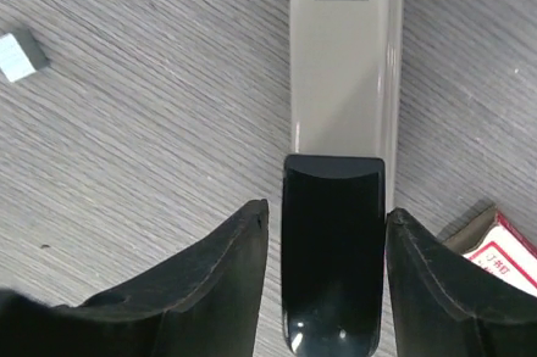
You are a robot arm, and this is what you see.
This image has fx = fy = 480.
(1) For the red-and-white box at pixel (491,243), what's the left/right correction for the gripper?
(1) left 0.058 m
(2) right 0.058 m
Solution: 2
